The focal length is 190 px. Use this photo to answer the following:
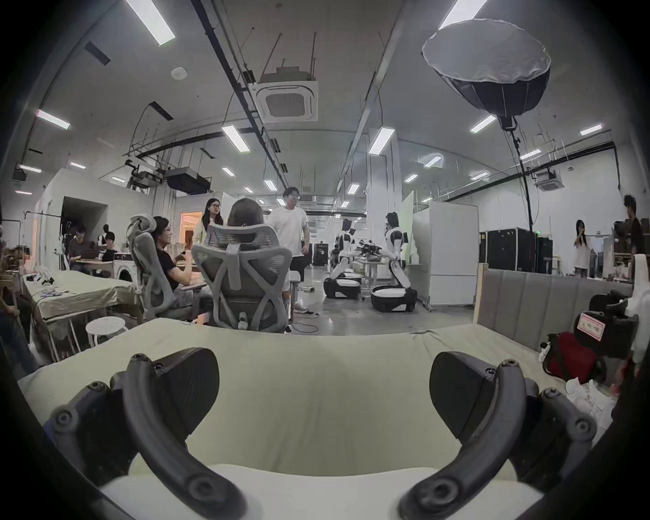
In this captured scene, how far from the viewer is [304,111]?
2560mm

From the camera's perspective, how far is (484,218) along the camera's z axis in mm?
5448

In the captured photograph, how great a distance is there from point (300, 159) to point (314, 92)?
5.217 m

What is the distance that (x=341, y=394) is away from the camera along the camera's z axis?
47.5 cm

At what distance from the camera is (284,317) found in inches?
43.38

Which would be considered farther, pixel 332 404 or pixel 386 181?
pixel 386 181

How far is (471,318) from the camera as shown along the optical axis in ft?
7.131

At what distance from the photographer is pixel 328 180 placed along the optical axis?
7.887 meters

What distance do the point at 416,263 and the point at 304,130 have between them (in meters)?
5.471

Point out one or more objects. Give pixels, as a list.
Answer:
- red bag [570, 356]
- crumpled white cloth [590, 397]

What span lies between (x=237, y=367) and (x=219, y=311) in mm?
543

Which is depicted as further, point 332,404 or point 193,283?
point 193,283

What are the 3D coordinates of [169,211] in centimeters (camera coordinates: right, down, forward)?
(-576.3, -180.8, 544.4)

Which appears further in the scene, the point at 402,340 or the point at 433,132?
the point at 433,132

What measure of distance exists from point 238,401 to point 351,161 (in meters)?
7.039

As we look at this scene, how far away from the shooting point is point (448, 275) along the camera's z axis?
106.76 inches

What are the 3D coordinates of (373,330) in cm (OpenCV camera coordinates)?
(54.4, 79.7, 205.0)

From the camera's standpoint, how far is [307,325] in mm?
2196
